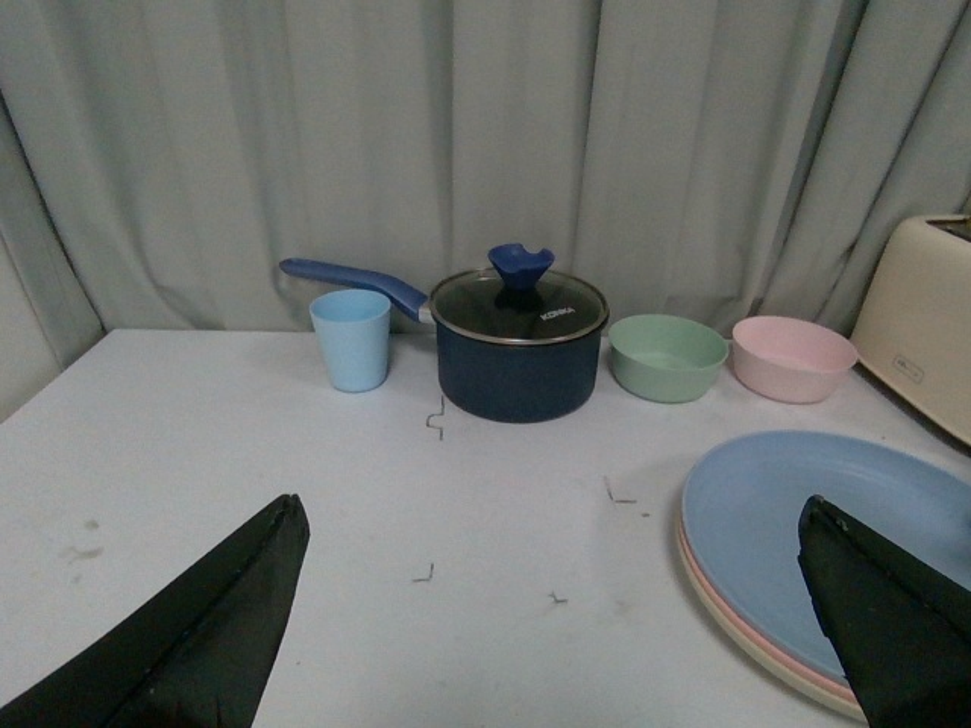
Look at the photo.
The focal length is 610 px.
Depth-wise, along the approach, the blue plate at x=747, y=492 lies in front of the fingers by twenty-eight centimetres.
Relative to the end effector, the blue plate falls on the right.
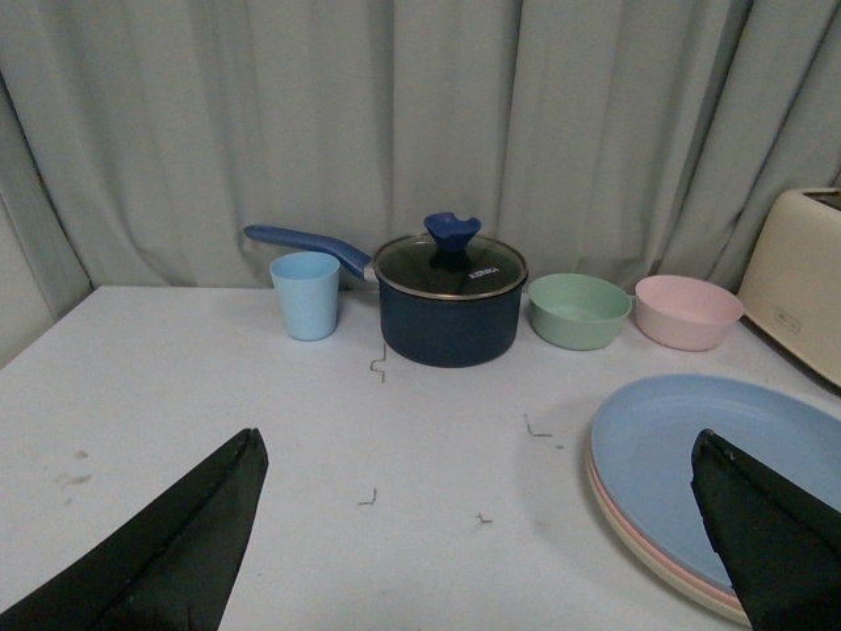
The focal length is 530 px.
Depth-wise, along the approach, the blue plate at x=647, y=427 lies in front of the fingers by twenty-eight centimetres.
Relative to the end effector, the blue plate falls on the right.
